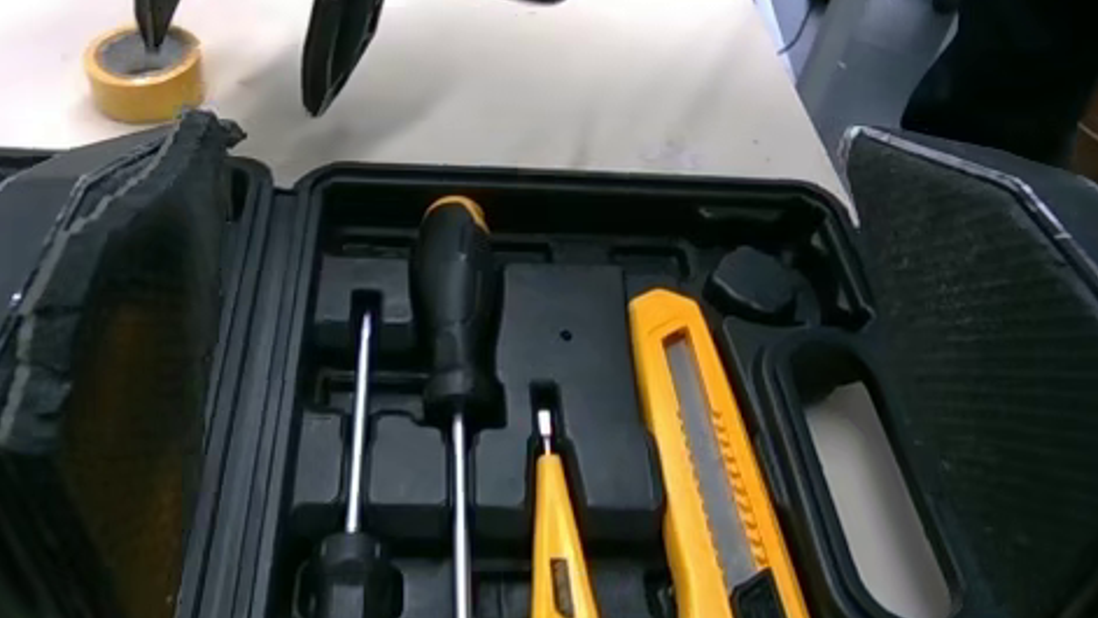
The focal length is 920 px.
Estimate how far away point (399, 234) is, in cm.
32.1
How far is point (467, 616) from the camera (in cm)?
22.2
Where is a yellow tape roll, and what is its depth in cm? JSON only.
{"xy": [131, 92], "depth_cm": 37.5}
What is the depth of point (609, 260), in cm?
33.3
